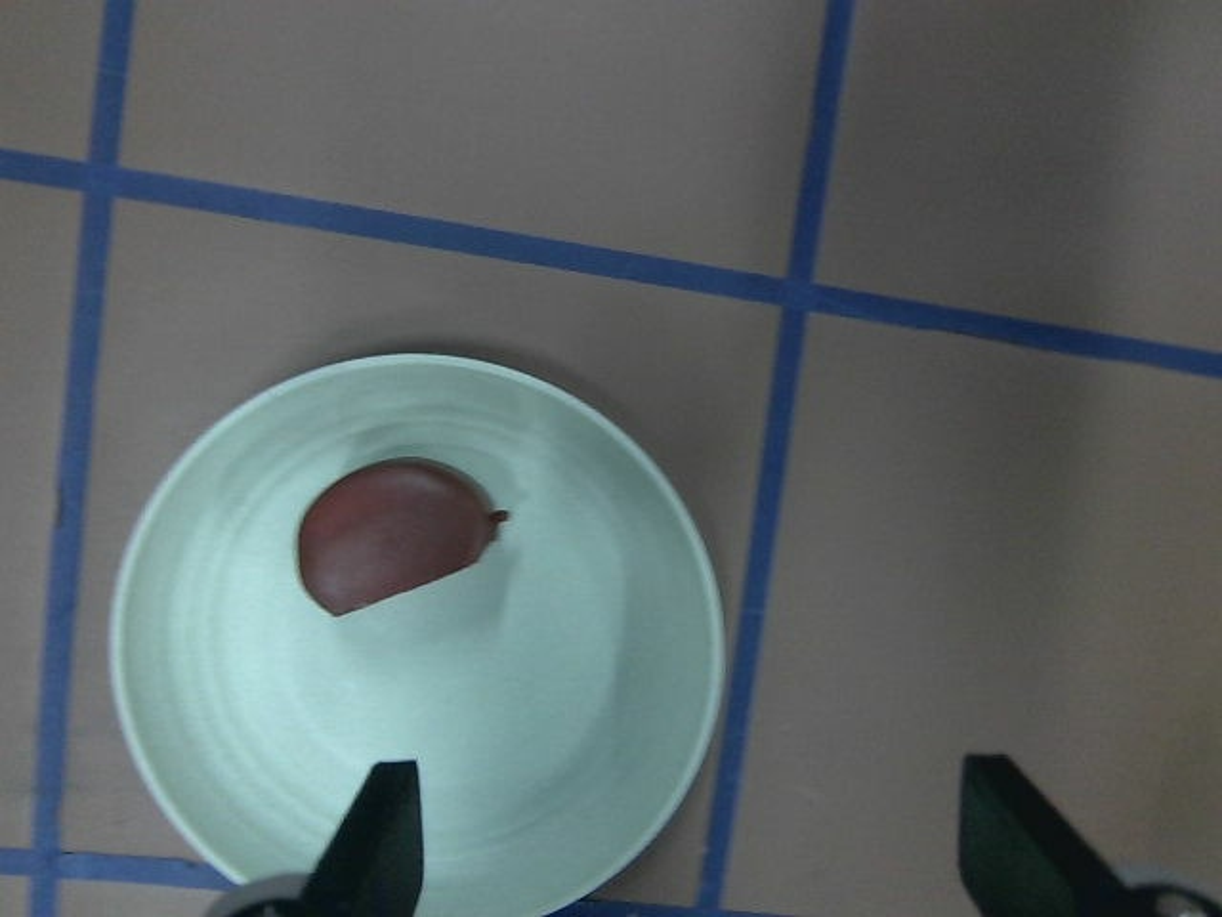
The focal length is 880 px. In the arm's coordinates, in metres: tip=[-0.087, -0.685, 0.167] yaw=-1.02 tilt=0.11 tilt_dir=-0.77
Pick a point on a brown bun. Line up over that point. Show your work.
Brown bun: at (392, 537)
Going straight down, the gripper lands at: (606, 586)
Offset right in the picture ≈ -0.071 m
Offset up in the picture ≈ 0.024 m
Picture right, in the arm's axes = (cos(yaw), sin(yaw)) = (cos(-1.02), sin(-1.02)) = (0.523, -0.852)
Picture up, in the arm's axes = (-sin(yaw), cos(yaw)) = (0.852, 0.523)
Move = offset right × picture right + offset up × picture up = -0.071 × (0.523, -0.852) + 0.024 × (0.852, 0.523) = (-0.017, 0.073) m
Target = tip + move = (-0.087, -0.685) + (-0.017, 0.073) = (-0.104, -0.612) m
Distance to move = √((-0.017)² + 0.073²) = 0.075 m
Lined up before the move (within 0.02 m)? 0.075 ≥ 0.02, so no
